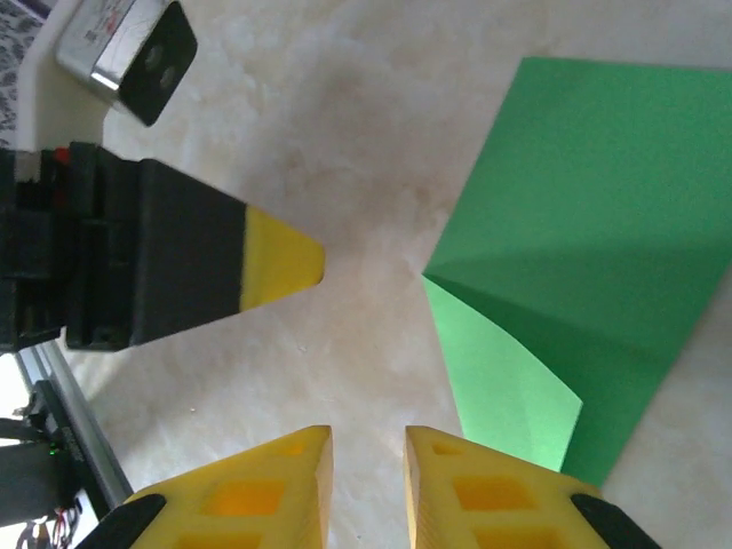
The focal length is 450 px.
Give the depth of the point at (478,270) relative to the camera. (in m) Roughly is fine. 0.19m, roughly.
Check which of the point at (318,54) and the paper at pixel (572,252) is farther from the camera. I'd go with the point at (318,54).
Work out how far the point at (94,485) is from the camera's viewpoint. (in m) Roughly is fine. Roughly 0.36m from the viewpoint.
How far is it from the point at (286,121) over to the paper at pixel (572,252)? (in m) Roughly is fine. It comes to 0.19m.
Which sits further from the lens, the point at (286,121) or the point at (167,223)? The point at (286,121) is the farther one.
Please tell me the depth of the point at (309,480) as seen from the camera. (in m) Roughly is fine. Somewhere near 0.07m.
